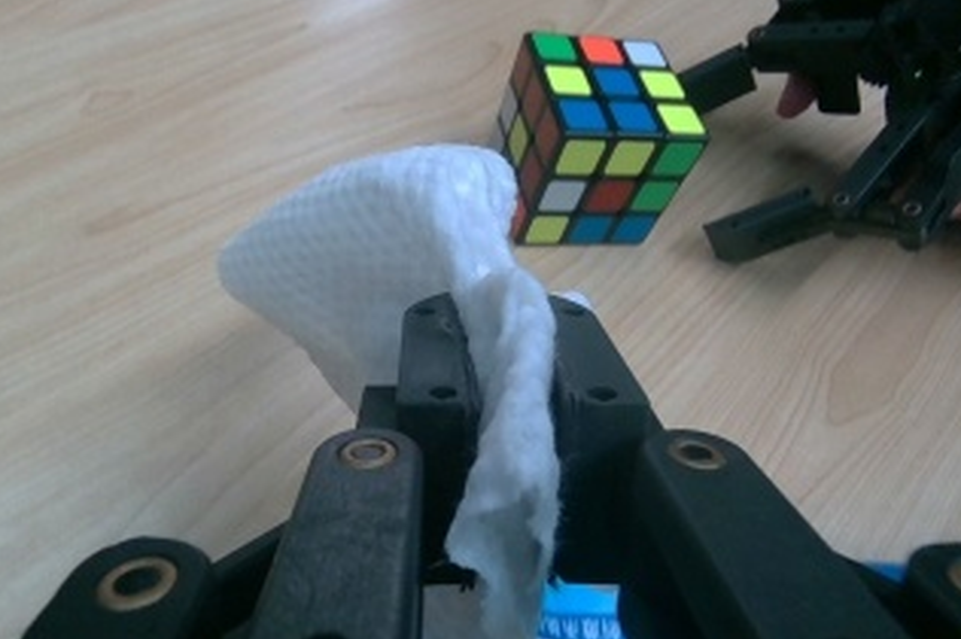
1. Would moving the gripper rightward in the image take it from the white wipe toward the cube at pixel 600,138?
yes
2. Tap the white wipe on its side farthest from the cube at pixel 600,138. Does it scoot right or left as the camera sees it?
right
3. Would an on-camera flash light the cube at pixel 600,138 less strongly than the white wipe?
yes
